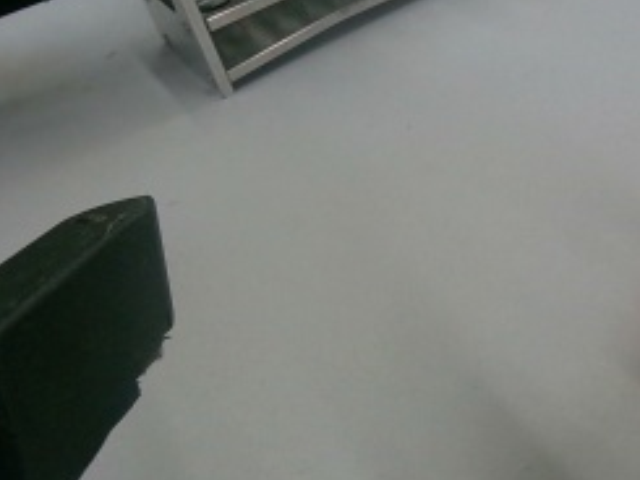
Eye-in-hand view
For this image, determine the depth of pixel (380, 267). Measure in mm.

209 mm.

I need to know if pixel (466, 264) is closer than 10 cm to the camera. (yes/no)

No.

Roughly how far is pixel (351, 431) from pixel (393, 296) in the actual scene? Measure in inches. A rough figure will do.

2 in.

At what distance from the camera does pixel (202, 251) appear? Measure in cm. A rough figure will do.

24 cm.

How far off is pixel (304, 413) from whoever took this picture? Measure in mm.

177 mm.

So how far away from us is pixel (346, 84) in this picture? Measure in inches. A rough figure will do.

12 in.

